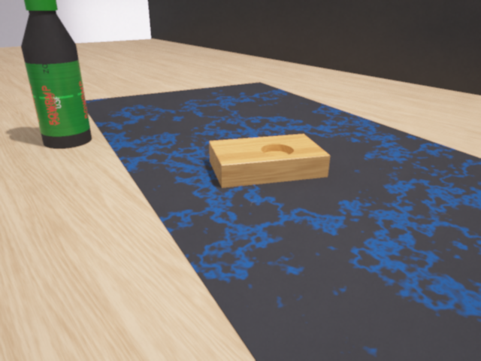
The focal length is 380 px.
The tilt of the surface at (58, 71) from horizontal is 90 deg.
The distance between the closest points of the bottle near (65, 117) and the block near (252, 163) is 6 inches.
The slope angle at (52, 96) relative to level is 90 deg.
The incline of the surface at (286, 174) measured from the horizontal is 90 deg.
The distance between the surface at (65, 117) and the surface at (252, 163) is 9 inches.
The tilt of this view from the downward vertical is 64 deg.
